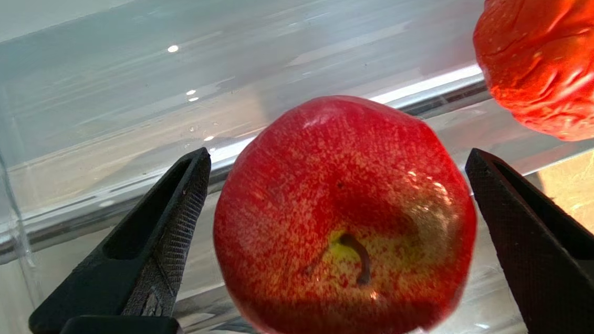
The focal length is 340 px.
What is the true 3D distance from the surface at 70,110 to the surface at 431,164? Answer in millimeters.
approx 181 mm
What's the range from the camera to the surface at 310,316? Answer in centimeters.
The camera is 8.4 cm from the surface at 310,316.
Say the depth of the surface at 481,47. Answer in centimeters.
Close to 13.2 cm.
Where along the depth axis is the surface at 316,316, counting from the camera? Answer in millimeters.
I'd say 84 mm.
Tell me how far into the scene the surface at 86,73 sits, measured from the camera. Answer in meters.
I'd say 0.178 m.
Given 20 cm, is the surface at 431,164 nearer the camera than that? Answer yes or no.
Yes.
